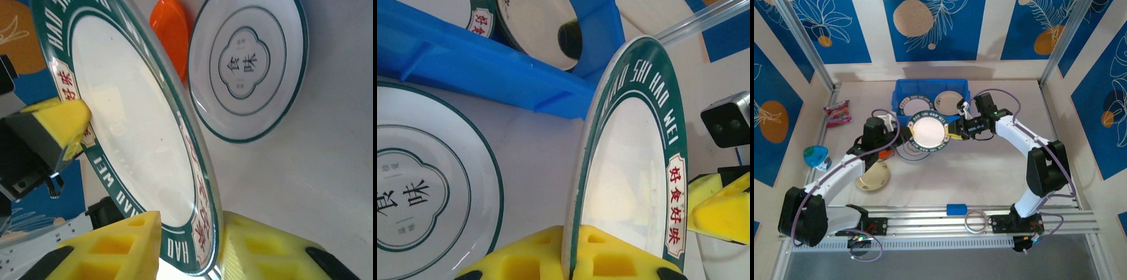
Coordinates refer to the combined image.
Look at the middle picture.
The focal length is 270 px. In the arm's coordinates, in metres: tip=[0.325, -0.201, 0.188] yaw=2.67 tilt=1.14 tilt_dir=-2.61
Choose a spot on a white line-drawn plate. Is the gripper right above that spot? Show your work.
White line-drawn plate: at (410, 190)
Spot straight below the gripper: (402, 252)
Offset right in the picture ≈ -0.004 m
Offset up in the picture ≈ 0.046 m
Picture right, in the arm's axes = (cos(yaw), sin(yaw)) = (cos(2.67), sin(2.67)) = (-0.891, 0.454)
Picture up, in the arm's axes = (-sin(yaw), cos(yaw)) = (-0.454, -0.891)
Move = offset right · picture right + offset up · picture up = -0.004 · (-0.891, 0.454) + 0.046 · (-0.454, -0.891) = (-0.017, -0.043) m
New position = tip + move = (0.325, -0.201) + (-0.017, -0.043) = (0.308, -0.244) m
Distance to move = √((-0.017)² + (-0.043)²) = 0.046 m
Lined up (within 0.02 m)? 0.046 ≥ 0.02, so no
